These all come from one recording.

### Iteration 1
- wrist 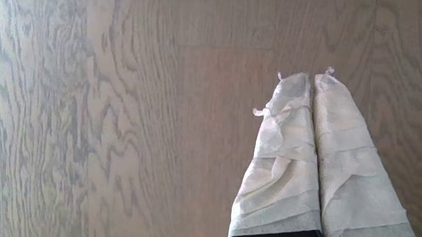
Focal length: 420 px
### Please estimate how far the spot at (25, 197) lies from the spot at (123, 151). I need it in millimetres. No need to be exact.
168 mm.

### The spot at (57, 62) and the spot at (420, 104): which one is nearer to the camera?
The spot at (420, 104).

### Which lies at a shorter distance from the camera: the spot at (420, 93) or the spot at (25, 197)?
The spot at (420, 93).

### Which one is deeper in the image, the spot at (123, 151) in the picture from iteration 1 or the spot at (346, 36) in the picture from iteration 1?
The spot at (123, 151) in the picture from iteration 1.

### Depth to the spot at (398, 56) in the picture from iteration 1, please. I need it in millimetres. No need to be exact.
530 mm.


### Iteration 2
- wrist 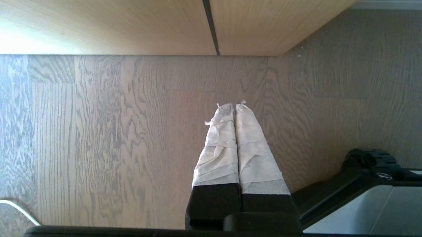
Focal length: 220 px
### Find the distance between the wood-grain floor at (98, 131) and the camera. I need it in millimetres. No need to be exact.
604 mm.

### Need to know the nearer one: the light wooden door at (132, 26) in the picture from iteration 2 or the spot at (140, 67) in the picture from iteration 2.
The light wooden door at (132, 26) in the picture from iteration 2.

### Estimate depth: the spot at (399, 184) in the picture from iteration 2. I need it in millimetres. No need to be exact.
364 mm.

